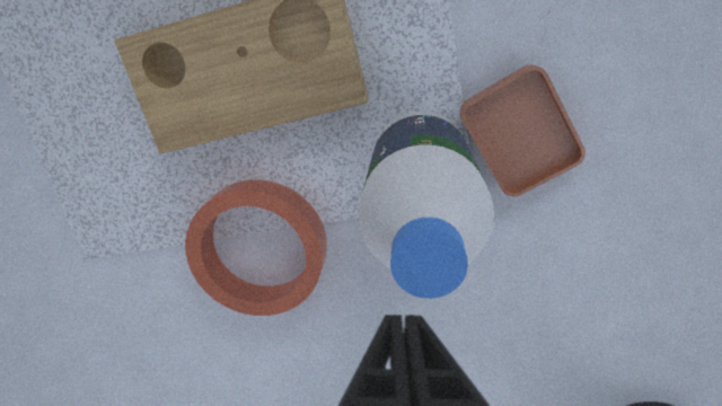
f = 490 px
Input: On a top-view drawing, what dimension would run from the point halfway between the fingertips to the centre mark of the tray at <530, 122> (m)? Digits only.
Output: 0.074
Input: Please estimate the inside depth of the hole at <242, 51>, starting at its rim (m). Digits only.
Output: 0.003
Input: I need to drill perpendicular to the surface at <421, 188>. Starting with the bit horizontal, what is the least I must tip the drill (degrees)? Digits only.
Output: 32
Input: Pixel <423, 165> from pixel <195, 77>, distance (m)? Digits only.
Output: 0.172
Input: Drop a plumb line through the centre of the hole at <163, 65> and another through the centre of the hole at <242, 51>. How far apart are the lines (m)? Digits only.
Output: 0.052
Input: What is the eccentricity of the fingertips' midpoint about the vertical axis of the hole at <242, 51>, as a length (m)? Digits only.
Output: 0.117
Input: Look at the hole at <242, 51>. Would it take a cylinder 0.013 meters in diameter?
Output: nope
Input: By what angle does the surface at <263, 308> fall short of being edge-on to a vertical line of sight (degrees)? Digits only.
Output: 88
